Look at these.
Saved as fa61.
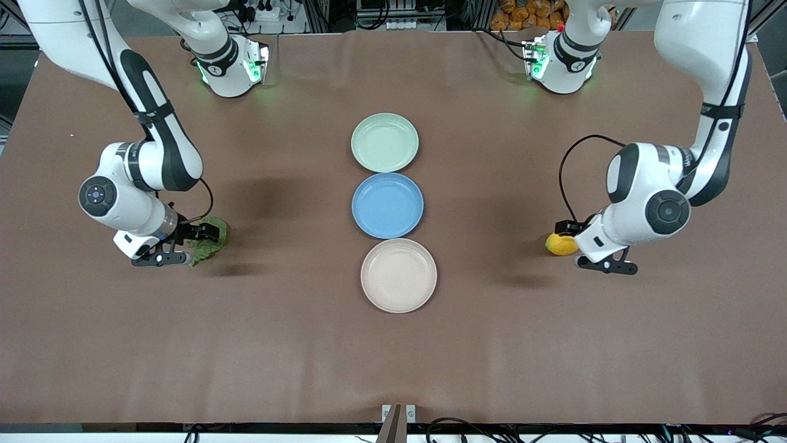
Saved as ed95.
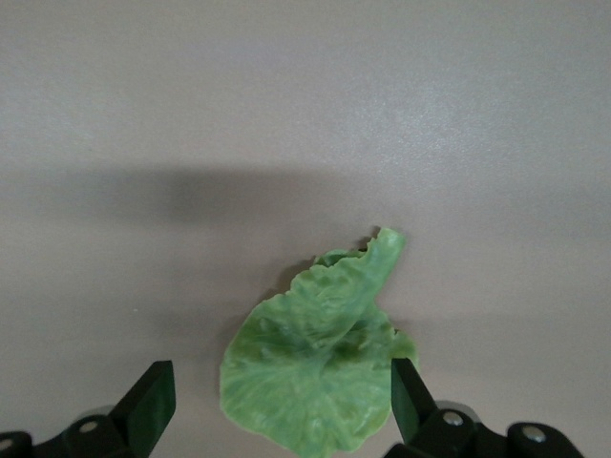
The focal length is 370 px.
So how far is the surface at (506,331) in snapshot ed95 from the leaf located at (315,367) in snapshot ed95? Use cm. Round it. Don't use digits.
twelve centimetres
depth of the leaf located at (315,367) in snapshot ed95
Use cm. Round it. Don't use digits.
twenty-one centimetres
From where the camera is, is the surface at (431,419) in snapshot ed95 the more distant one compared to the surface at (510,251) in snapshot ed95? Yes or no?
no
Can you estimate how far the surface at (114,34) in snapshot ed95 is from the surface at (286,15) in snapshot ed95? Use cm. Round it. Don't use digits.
nine centimetres
